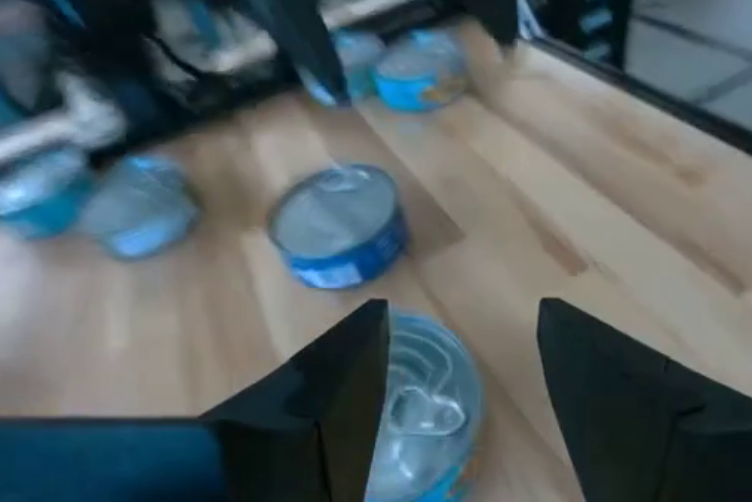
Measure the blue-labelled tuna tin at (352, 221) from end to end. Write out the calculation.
Actual size ≈ 7.8 cm
Edge pixels: (281, 257), (397, 199)
Size in the image = √((397 − 281)² + (257 − 199)²) = 130 px
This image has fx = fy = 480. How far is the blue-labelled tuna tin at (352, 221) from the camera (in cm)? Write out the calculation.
Distance from the camera = focal length × actual size ÷ size in the image = 480 × 7.8 ÷ 130 = 28.8 cm
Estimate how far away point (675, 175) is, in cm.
30.6
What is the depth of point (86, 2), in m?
0.387
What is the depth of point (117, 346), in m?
0.299
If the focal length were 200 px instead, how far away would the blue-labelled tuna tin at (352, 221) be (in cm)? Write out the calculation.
Distance from the camera = focal length × actual size ÷ size in the image = 200 × 7.8 ÷ 130 = 12.0 cm
